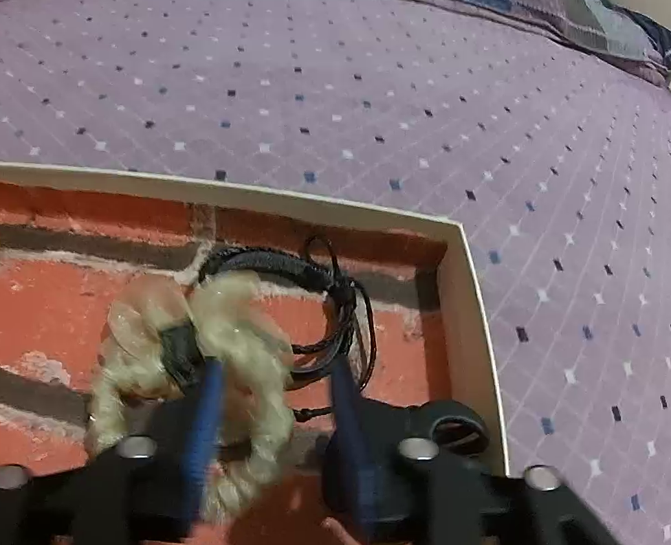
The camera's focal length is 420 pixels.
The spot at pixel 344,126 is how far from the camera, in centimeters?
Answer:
Somewhere near 29.5 centimeters.
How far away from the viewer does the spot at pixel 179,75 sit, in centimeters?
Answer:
31.4 centimeters, roughly.
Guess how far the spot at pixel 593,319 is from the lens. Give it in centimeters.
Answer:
Close to 22.5 centimeters.
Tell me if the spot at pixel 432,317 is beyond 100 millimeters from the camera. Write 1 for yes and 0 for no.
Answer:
1
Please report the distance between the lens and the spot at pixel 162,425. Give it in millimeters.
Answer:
The spot at pixel 162,425 sits about 82 millimeters away.
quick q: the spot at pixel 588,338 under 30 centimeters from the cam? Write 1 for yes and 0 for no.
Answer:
1
